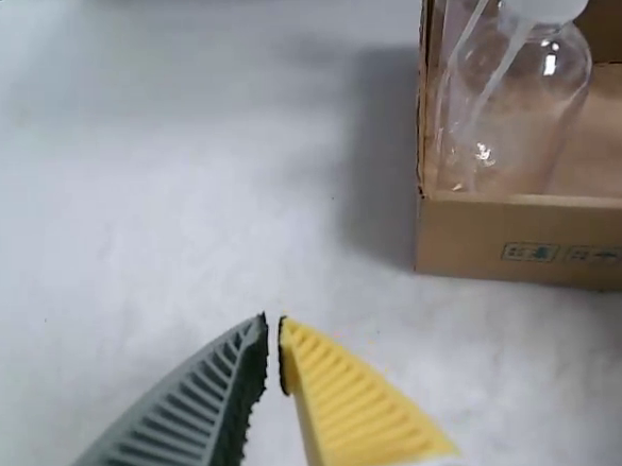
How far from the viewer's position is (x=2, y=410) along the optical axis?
0.199m

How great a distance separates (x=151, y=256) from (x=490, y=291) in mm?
160

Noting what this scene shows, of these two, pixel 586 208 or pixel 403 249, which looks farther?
pixel 403 249

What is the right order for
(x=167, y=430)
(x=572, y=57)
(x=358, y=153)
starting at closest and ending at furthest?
(x=167, y=430) → (x=572, y=57) → (x=358, y=153)

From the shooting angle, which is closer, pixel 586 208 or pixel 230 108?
pixel 586 208

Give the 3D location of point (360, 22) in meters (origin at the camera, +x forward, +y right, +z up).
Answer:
(0.333, 0.034, 0.145)

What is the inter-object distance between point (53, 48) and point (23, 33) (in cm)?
4.3

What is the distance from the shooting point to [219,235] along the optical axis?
9.48 inches

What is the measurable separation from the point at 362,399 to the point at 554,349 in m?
0.124

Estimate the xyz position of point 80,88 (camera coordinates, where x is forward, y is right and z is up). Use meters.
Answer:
(0.325, -0.157, 0.098)

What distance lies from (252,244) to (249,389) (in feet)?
0.421

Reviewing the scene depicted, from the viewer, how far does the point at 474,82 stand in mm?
169

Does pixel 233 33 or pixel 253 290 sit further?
pixel 233 33

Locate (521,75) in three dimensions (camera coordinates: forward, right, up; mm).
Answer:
(153, 66, 49)

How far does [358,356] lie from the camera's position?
7.76 inches

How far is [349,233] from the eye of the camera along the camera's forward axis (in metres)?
0.233

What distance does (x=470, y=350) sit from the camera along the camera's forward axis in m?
0.194

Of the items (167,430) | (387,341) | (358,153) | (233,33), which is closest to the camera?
(167,430)

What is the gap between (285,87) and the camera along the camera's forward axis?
0.302 metres

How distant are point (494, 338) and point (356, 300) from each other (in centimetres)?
5.8

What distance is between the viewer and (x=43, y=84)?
333 millimetres

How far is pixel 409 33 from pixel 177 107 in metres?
0.159

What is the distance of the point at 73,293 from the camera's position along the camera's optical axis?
0.753 feet
